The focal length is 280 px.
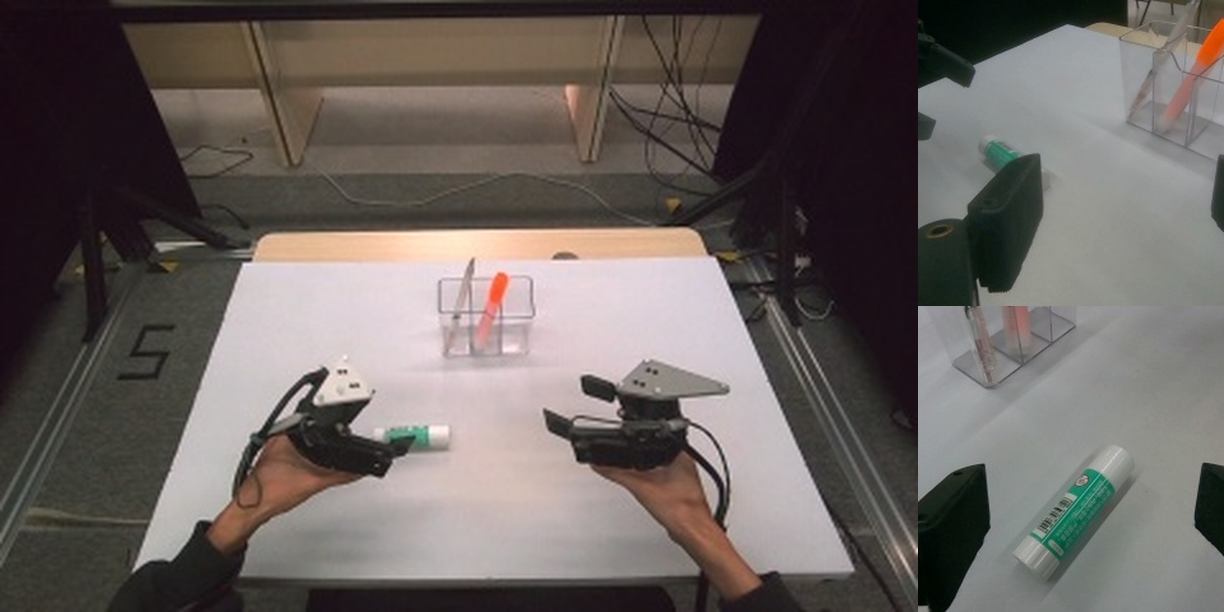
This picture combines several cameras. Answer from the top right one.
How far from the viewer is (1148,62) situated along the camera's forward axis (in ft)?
0.83

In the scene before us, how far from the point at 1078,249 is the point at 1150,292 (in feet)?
0.21

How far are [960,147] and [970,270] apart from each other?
31.8 cm

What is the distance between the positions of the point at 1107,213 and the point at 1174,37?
18.3 centimetres

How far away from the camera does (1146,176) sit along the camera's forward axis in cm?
26.3

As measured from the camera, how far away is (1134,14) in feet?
8.18

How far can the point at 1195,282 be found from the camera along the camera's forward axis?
0.606 ft

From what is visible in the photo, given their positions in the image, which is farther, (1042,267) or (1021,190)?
(1042,267)

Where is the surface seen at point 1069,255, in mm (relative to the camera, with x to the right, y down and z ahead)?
(-1, 81, 220)

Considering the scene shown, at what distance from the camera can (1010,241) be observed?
0.07 meters

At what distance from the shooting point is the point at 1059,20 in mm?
1096

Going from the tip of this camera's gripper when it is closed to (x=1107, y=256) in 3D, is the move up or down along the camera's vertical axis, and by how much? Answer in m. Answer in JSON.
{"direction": "down", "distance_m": 0.074}

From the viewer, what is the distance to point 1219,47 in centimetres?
23.1

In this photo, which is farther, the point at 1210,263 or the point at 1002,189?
the point at 1210,263

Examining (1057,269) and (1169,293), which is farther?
(1057,269)

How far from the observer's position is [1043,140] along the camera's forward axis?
33.3 centimetres

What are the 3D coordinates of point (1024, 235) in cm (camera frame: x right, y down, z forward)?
(-1.3, 2.4, 8.2)

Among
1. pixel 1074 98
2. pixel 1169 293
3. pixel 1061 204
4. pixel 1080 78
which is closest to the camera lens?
pixel 1169 293

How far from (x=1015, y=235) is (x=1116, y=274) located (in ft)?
0.49

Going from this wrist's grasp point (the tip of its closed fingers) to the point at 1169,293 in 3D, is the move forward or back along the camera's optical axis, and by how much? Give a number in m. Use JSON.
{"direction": "forward", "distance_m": 0.073}

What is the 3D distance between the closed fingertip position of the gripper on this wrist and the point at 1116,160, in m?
0.18

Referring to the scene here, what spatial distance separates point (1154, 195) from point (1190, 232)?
0.05 meters

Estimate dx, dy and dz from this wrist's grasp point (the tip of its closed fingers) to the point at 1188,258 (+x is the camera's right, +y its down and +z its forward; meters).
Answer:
(0.067, 0.072, 0.088)

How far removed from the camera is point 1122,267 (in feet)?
0.67

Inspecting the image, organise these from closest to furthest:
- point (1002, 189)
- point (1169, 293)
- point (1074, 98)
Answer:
point (1002, 189), point (1169, 293), point (1074, 98)

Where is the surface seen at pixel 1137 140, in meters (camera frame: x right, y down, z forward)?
(0.075, -0.014, 0.303)

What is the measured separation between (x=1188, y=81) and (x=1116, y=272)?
168mm
